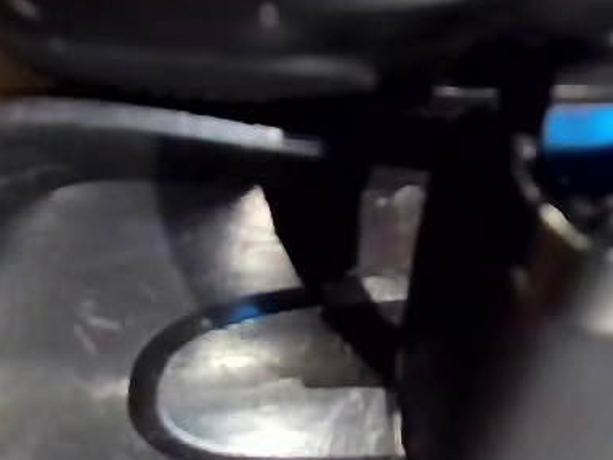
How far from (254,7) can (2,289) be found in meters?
0.067

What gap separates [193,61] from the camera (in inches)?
2.08

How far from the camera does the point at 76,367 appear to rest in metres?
0.091

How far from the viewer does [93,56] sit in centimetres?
5.3

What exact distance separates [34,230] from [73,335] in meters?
0.022

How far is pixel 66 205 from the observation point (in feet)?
0.263

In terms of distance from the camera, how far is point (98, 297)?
88 mm

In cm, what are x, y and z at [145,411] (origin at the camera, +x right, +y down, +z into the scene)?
(-3.3, 3.8, 9.7)

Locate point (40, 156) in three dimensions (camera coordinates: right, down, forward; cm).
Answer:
(-3.7, -1.0, 6.7)

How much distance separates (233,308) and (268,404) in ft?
0.077

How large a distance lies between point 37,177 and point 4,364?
1.55 inches

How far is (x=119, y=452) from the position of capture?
96 mm

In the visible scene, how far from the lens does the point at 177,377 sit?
0.096 meters

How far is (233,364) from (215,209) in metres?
0.034

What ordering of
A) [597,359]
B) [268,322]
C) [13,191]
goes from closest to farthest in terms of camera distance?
1. [597,359]
2. [13,191]
3. [268,322]

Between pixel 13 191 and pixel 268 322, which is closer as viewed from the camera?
pixel 13 191

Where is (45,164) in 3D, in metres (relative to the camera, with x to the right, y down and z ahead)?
(-0.037, -0.009, 0.070)

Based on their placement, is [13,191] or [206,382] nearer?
[13,191]

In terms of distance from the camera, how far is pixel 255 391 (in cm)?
9.9

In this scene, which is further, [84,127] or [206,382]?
[206,382]

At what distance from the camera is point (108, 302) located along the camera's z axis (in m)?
0.089

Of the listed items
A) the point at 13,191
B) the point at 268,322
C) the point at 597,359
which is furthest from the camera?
the point at 268,322

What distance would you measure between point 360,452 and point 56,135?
0.084 m
